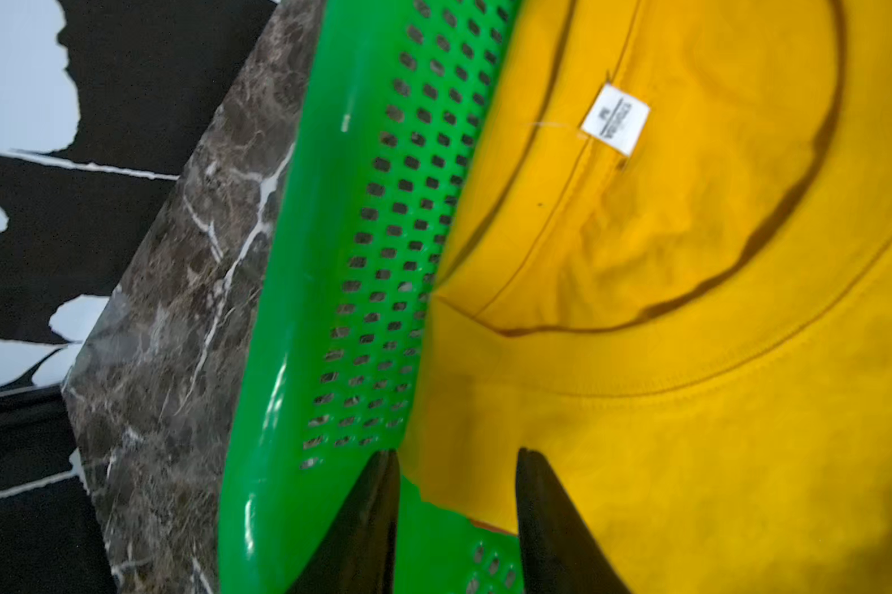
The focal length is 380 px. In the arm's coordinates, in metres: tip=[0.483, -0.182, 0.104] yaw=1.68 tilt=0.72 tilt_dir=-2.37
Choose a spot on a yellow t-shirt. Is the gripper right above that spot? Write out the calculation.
Yellow t-shirt: pixel (720, 315)
Where the gripper would land: (526, 408)
Error right in the picture ~ 0.063 m
Error up in the picture ~ 0.034 m
Picture right, in the arm's axes = (cos(yaw), sin(yaw)) = (cos(1.68), sin(1.68)) = (-0.109, 0.994)
Picture up, in the arm's axes = (-sin(yaw), cos(yaw)) = (-0.994, -0.109)
Move = error right * picture right + error up * picture up = 0.063 * (-0.109, 0.994) + 0.034 * (-0.994, -0.109) = (-0.041, 0.059) m
Goal = tip + move = (0.483, -0.182) + (-0.041, 0.059) = (0.442, -0.123) m
Length of the move = sqrt((-0.041)**2 + 0.059**2) = 0.072 m
Lined up (within 0.02 m)? 0.072 >= 0.02, so no
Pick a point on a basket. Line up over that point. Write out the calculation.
Basket: pixel (422, 4)
Where the gripper would land: (526, 408)
Error right in the picture ~ -0.013 m
Error up in the picture ~ 0.122 m
Picture right, in the arm's axes = (cos(yaw), sin(yaw)) = (cos(1.68), sin(1.68)) = (-0.109, 0.994)
Picture up, in the arm's axes = (-sin(yaw), cos(yaw)) = (-0.994, -0.109)
Move = error right * picture right + error up * picture up = -0.013 * (-0.109, 0.994) + 0.122 * (-0.994, -0.109) = (-0.120, -0.026) m
Goal = tip + move = (0.483, -0.182) + (-0.120, -0.026) = (0.363, -0.208) m
Length of the move = sqrt((-0.120)**2 + (-0.026)**2) = 0.123 m
Already lined up (within 0.02 m)? 0.123 >= 0.02, so no
